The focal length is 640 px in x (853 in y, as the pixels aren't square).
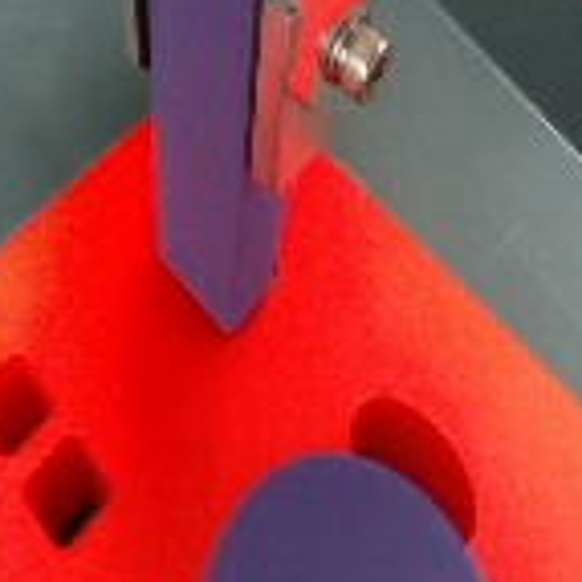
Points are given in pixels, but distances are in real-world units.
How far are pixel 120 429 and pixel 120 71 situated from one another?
0.160 metres

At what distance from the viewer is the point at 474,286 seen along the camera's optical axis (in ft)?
0.902

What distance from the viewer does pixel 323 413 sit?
188 mm

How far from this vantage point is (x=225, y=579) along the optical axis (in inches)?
2.74

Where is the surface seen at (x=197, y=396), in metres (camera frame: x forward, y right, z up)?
(0.183, -0.027, -0.023)

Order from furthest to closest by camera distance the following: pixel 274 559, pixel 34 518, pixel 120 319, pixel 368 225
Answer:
pixel 368 225 → pixel 120 319 → pixel 34 518 → pixel 274 559

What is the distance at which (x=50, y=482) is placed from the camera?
178 mm

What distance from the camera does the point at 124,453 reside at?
17.3 centimetres

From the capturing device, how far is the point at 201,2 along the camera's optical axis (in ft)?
0.426

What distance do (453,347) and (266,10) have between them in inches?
4.45

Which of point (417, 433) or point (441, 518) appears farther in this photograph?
point (417, 433)

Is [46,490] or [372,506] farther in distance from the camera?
[46,490]

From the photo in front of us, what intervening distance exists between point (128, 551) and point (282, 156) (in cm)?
8.6

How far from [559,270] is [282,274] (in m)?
0.140

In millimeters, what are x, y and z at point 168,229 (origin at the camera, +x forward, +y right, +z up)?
(187, -36, 14)

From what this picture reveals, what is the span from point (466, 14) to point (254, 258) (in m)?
0.205

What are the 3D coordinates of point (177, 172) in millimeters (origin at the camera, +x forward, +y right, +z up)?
(170, -31, 24)

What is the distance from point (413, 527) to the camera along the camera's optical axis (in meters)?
0.075

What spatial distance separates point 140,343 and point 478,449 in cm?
9.9

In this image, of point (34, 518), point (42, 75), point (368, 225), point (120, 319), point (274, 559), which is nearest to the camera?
point (274, 559)

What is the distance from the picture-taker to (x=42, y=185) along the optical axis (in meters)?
0.259

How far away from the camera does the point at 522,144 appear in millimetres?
310

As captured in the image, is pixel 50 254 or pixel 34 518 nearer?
pixel 34 518
